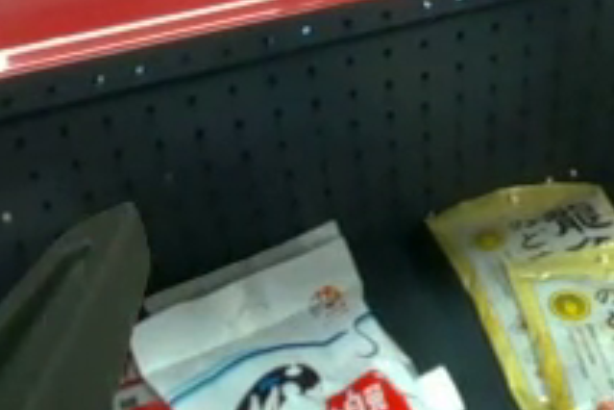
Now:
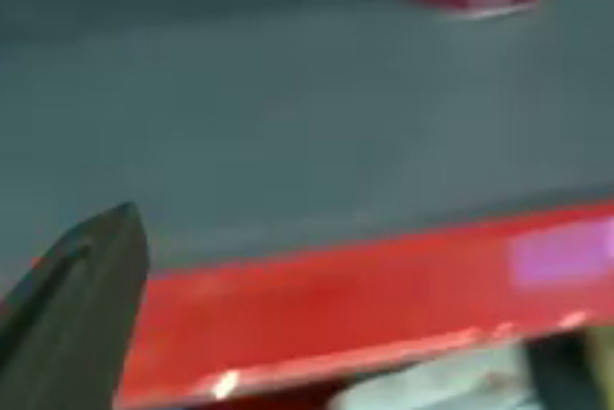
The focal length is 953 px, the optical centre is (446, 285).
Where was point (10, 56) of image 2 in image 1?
out of view
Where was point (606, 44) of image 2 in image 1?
out of view
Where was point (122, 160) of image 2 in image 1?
out of view
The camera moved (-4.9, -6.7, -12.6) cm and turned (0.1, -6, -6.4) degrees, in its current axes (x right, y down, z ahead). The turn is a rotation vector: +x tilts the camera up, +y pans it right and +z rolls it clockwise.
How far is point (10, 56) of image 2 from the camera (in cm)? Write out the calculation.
Same point in image 1: out of view, so can't triangulate
Estimated depth ≈ 38.2 cm
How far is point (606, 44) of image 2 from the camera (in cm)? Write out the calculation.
Same point in image 1: out of view, so can't triangulate
Estimated depth ≈ 37.3 cm
